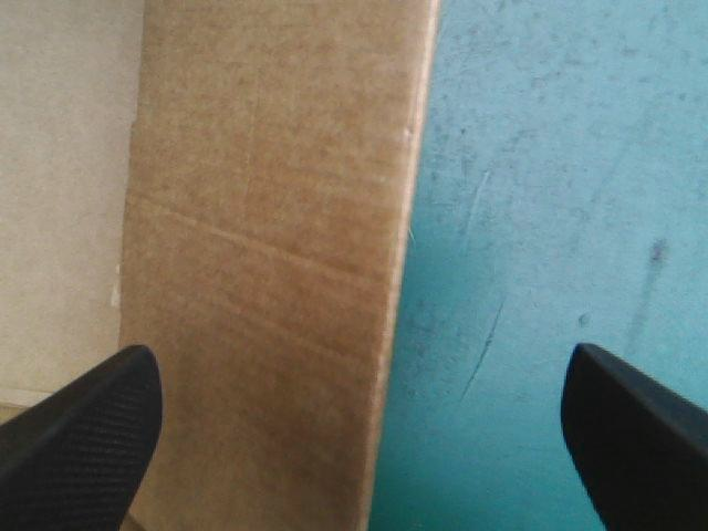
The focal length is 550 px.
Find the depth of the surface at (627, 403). 9.6 cm
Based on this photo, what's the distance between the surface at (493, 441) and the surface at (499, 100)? 13.5 cm
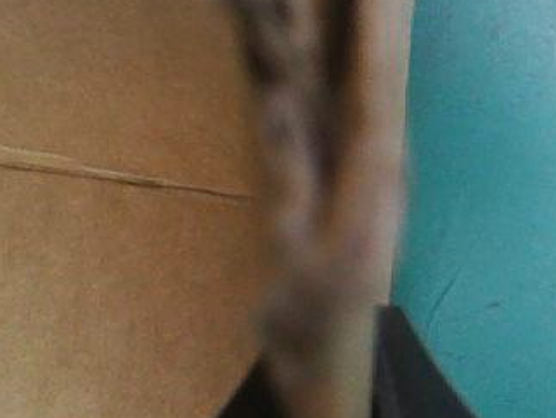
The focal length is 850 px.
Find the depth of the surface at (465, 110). 21.7 cm
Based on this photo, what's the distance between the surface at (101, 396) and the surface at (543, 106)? 13.9 cm
